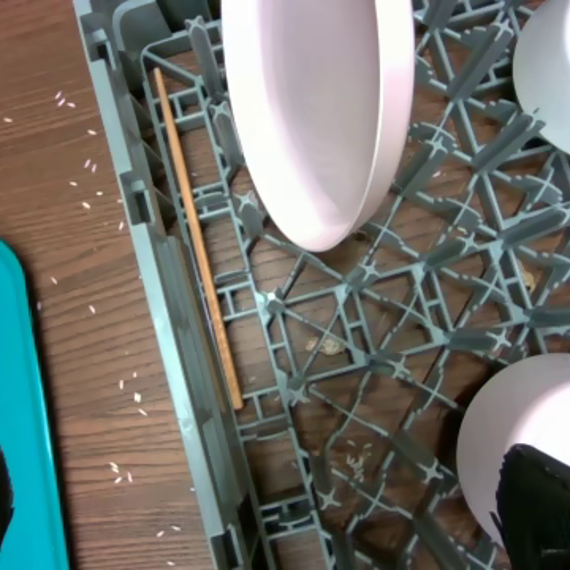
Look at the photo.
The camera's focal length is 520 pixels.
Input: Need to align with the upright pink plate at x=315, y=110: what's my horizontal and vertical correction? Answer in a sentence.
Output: Slide 3.3 centimeters right and 4.1 centimeters up.
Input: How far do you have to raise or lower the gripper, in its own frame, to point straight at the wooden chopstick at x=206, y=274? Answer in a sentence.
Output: It's 6.4 centimeters down.
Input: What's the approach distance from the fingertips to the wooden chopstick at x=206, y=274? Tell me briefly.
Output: Looks like 23.6 centimeters.
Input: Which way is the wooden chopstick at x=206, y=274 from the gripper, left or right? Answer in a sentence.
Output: I'm going with left.
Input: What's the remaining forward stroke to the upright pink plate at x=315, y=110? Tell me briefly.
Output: Roughly 21.7 centimeters.
